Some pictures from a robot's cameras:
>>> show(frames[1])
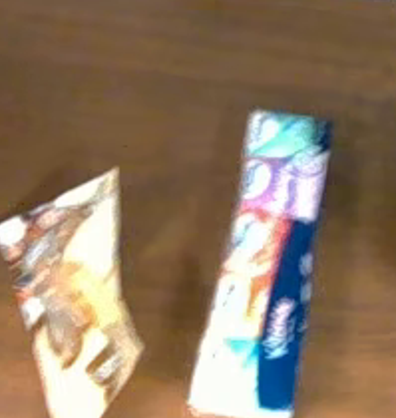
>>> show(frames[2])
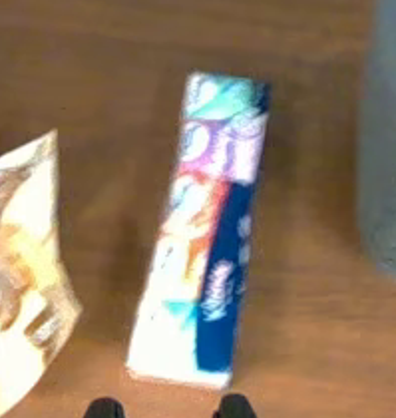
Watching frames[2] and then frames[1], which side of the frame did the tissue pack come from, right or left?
left
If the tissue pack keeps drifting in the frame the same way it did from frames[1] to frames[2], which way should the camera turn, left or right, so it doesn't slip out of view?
left
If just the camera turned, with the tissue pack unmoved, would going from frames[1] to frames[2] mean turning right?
yes
